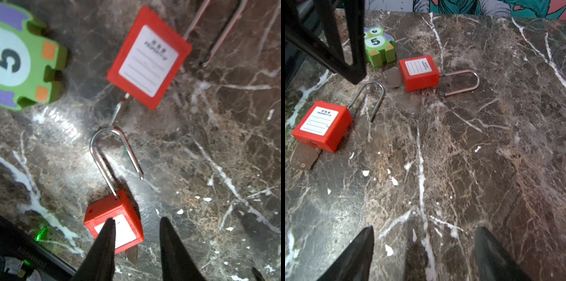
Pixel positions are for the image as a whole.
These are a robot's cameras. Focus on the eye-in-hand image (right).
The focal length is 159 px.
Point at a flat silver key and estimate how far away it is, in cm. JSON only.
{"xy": [304, 156], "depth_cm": 16.4}
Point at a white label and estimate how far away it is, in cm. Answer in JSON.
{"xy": [319, 120], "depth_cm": 16.7}
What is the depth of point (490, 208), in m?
0.148
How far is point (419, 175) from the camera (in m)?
0.162
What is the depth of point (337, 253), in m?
0.130
